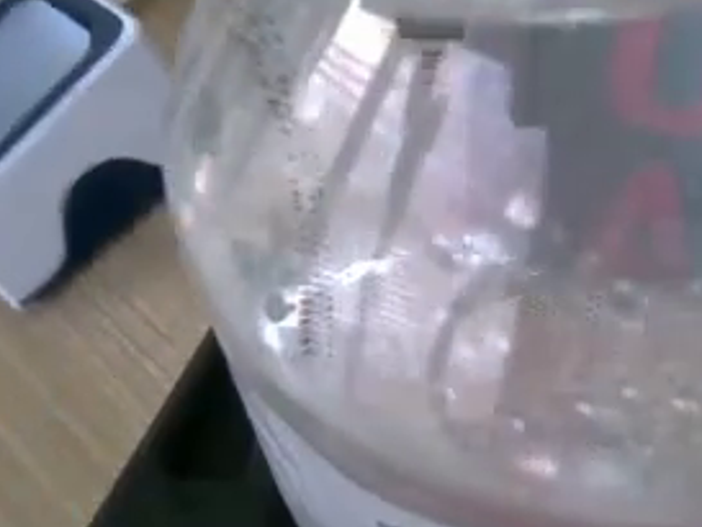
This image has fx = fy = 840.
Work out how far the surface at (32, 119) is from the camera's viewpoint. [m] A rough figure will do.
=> 0.34 m.
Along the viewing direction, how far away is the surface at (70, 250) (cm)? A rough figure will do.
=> 36 cm.
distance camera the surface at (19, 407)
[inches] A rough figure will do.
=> 14 in.
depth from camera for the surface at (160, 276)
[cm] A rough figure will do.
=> 37 cm.
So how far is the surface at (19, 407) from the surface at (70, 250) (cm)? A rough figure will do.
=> 7 cm.
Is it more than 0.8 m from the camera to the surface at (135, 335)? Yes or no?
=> No.
